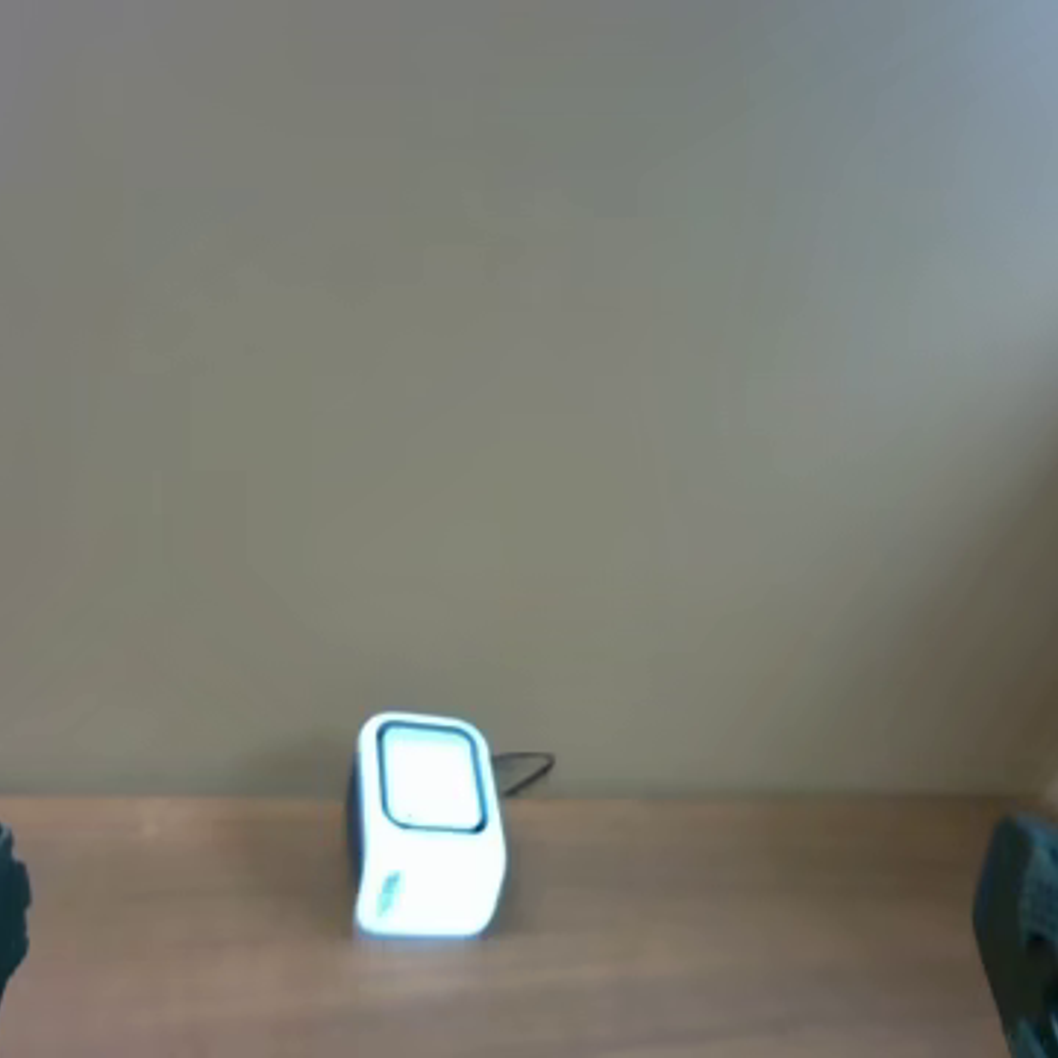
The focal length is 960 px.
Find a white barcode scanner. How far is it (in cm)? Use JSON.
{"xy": [424, 797], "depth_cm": 59.9}
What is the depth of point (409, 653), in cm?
67.8
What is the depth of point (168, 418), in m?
0.552
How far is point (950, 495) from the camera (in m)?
0.784
